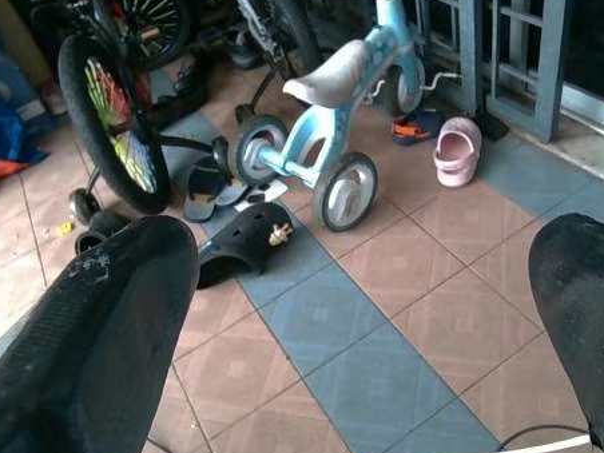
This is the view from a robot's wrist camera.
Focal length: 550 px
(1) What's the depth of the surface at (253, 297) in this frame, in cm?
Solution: It's about 115.6 centimeters away.
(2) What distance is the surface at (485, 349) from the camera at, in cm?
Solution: Maybe 94.7 centimeters.
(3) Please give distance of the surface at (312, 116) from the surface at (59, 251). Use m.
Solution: About 0.727 meters apart.
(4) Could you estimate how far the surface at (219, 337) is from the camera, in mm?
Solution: It's about 1112 millimeters away.
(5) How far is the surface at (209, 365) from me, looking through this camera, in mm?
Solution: I'd say 1073 millimeters.
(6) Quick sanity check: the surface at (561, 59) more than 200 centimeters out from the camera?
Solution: no
